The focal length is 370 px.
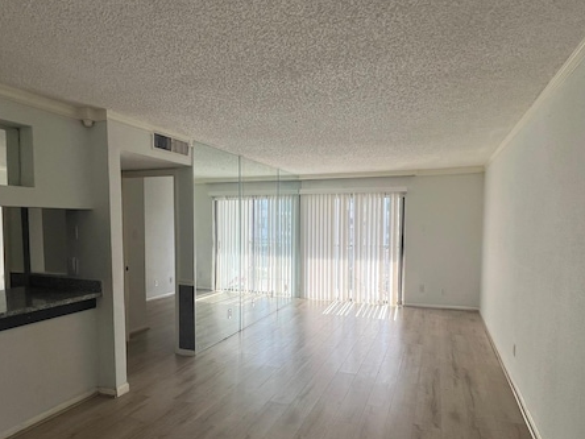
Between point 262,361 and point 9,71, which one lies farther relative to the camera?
point 262,361

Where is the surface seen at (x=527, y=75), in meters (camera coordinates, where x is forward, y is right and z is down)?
(2.38, 1.48, -0.89)

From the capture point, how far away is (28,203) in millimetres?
2683

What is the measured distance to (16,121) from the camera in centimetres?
265

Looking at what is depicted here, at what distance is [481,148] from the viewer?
472 centimetres

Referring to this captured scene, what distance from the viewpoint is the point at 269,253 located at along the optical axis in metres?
6.27

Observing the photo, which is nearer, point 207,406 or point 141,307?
point 207,406

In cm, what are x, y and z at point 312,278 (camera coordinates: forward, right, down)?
(732, 41, 122)

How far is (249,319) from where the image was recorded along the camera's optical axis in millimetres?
5446

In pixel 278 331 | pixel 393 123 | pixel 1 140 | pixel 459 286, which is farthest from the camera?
pixel 459 286

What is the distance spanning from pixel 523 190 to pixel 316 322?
11.1 ft

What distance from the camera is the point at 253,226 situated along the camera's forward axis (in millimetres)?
5759

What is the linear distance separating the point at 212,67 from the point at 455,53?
1372 mm

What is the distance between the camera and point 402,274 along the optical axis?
6720 millimetres

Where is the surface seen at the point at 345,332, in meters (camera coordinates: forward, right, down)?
(4.97, 0.74, 1.59)

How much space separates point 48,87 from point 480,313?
6.39 metres

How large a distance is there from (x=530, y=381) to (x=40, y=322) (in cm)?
377

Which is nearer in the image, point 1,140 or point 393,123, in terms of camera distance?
point 1,140

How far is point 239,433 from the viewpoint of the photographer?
2538 millimetres

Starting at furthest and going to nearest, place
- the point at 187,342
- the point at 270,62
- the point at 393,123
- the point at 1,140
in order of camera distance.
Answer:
the point at 187,342, the point at 393,123, the point at 1,140, the point at 270,62

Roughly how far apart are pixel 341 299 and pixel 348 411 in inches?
167

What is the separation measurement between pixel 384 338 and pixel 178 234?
9.65ft

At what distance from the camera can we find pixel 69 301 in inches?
116
